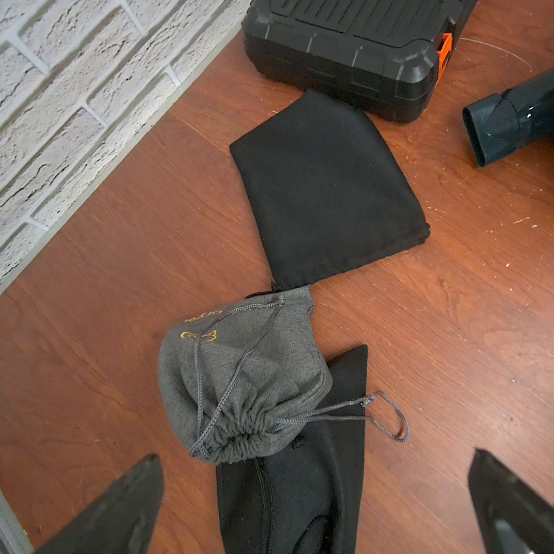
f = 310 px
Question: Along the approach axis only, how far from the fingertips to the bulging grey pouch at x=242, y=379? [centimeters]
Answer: 11.7cm

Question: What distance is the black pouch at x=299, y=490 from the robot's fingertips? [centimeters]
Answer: 22.0cm

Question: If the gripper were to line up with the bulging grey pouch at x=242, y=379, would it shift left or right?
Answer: left

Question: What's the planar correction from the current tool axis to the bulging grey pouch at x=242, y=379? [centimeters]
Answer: 5.7cm left; 7.6cm down

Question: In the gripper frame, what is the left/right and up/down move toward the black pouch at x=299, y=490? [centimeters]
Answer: 1.7cm left; 19.0cm down

